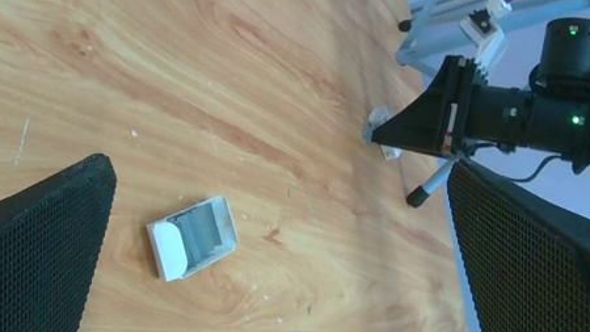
<question>Measure the width of the small white box near [192, 236] from the image. (in centimeters) Just the number.</question>
<answer>3.3</answer>
<question>So how far away from us is the small white box near [192, 236] in this picture, in centimeters? Just the number.</question>
<answer>30.8</answer>
